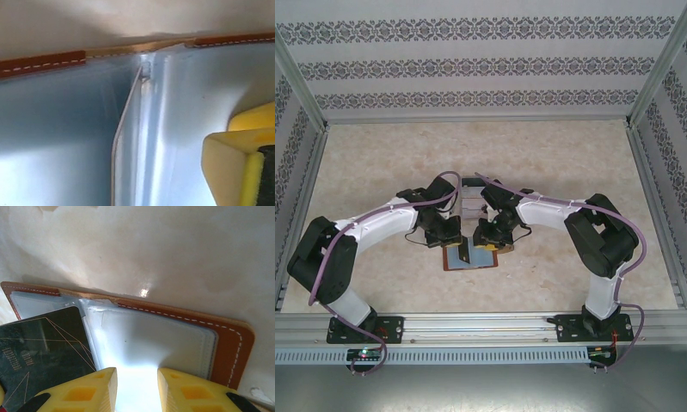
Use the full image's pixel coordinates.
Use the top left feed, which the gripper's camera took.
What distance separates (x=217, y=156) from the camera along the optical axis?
0.417 ft

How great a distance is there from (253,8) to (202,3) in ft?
0.080

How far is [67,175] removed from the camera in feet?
0.436

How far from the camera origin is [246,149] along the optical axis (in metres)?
0.109

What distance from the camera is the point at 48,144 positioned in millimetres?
124

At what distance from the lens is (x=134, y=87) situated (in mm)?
131

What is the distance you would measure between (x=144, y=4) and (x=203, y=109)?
5.1 centimetres

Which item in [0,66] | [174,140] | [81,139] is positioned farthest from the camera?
[174,140]

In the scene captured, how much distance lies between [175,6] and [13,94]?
0.204ft

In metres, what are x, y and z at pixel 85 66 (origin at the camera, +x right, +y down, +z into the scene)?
(-0.017, -0.012, 0.120)

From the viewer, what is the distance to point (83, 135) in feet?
0.423

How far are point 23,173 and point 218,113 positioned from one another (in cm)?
8.2

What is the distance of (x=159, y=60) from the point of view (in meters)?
0.132

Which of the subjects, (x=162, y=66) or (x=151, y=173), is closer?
(x=162, y=66)

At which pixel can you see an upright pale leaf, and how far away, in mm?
(129,136), 139 mm

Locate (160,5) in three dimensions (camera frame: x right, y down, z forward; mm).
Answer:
(7, -33, 125)

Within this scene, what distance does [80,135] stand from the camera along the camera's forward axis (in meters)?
0.128
